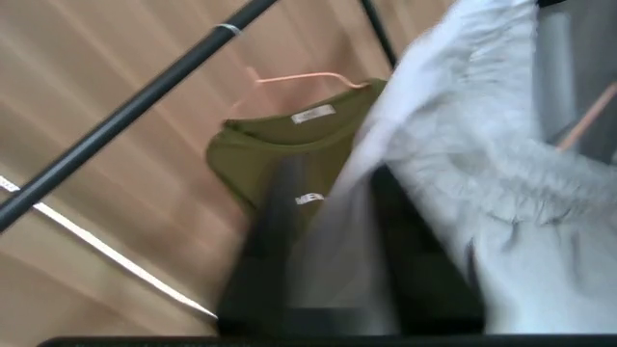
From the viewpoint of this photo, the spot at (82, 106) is 52.6 centimeters away.
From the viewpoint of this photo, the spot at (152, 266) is 66.5 centimeters away.
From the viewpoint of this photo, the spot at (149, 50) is 56.3 centimeters away.
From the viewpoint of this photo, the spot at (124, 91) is 56.0 centimeters away.
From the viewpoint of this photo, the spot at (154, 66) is 57.6 centimeters away.
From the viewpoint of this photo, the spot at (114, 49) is 53.7 centimeters away.
